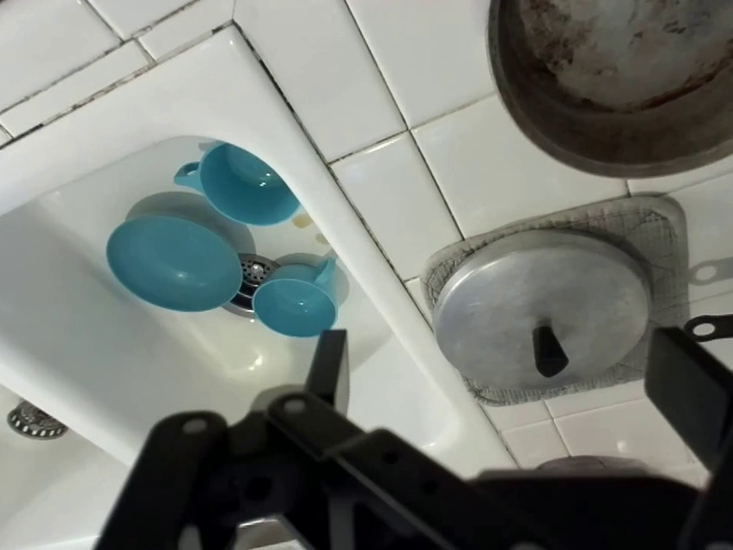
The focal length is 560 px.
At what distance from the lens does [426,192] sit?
0.362 metres

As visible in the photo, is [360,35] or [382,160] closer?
[360,35]

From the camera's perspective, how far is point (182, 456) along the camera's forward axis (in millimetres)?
101

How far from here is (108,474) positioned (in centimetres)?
79.4

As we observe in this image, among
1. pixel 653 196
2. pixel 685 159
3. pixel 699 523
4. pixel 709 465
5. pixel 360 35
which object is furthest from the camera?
pixel 653 196

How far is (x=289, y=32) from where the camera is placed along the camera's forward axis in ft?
0.985

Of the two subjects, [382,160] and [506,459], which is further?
[506,459]

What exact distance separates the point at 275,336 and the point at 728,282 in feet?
1.756

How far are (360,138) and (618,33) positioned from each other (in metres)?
0.151

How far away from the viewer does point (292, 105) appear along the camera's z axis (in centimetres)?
32.8

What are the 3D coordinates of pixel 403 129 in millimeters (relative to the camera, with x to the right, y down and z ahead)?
(22, -87, 333)

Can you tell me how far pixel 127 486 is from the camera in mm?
95

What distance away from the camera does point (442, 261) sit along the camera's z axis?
39.4 cm

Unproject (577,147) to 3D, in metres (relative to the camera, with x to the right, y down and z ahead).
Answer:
(0.108, -0.065, 0.282)

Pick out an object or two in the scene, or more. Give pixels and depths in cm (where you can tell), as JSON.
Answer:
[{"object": "silver lid", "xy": [492, 306], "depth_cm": 38.3}, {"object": "sink", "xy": [431, 360]}, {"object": "pot", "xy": [607, 146], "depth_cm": 28.9}]

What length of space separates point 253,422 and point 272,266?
565mm

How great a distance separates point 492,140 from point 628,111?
0.253 ft

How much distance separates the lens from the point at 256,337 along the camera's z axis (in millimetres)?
760
